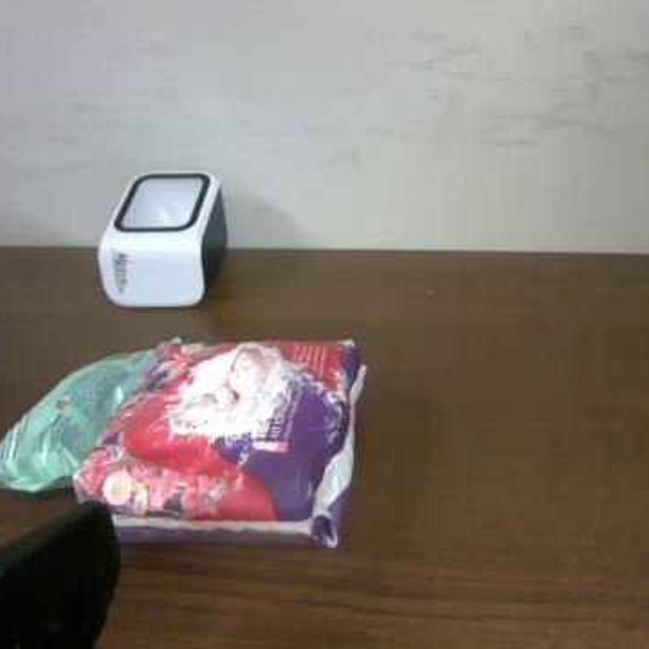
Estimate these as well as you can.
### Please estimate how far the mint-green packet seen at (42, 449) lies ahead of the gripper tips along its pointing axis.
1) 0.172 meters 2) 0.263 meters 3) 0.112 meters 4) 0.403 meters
1) 0.172 meters

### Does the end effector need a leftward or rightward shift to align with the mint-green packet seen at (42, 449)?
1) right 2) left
2) left

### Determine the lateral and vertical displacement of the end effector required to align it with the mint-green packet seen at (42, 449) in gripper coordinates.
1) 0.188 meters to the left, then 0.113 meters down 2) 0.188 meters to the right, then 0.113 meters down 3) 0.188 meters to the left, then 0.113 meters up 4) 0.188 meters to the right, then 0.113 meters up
1) 0.188 meters to the left, then 0.113 meters down

